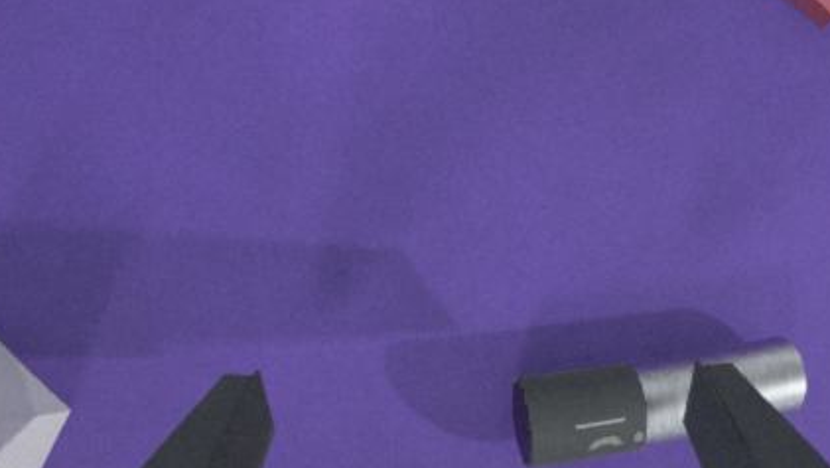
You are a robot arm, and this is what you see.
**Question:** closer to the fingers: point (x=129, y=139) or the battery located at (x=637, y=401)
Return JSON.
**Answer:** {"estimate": "battery located at (x=637, y=401)"}

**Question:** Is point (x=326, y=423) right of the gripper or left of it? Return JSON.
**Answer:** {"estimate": "left"}

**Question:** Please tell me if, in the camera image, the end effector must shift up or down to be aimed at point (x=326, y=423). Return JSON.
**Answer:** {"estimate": "down"}

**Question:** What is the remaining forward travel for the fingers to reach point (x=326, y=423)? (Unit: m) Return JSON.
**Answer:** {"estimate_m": 0.018}

